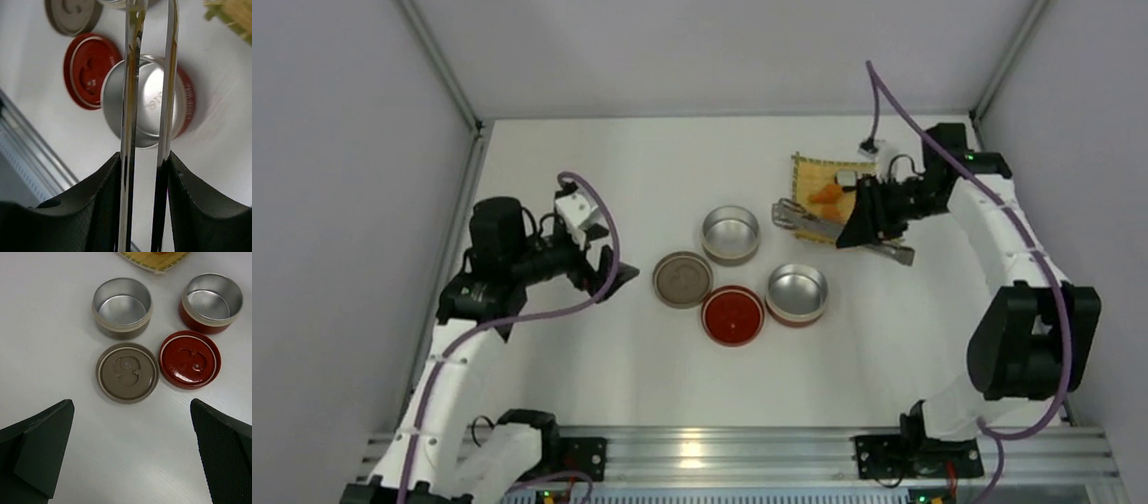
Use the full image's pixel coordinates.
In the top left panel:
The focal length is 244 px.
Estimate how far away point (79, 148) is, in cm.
44.0
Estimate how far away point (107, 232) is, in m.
0.09
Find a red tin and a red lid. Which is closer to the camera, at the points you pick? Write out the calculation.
Red tin: at (146, 100), depth: about 33.3 cm
Red lid: at (85, 68), depth: about 39.1 cm
Depths: 33.3 < 39.1
Closer to the camera: red tin
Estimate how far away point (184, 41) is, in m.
0.30
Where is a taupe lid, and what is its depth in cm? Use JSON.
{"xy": [70, 1], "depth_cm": 38.4}
